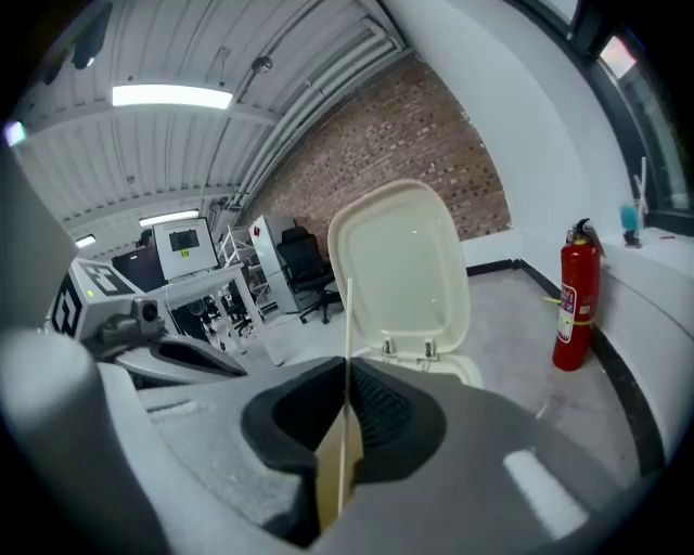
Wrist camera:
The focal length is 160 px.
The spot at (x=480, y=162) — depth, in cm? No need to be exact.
approx. 106 centimetres
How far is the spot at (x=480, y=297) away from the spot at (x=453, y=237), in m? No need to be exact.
approx. 1.19 metres
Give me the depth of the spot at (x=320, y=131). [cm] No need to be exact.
approx. 184 centimetres
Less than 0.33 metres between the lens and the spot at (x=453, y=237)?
yes
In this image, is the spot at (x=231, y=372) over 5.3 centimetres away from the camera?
yes
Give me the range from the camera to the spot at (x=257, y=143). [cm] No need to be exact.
approx. 213 centimetres
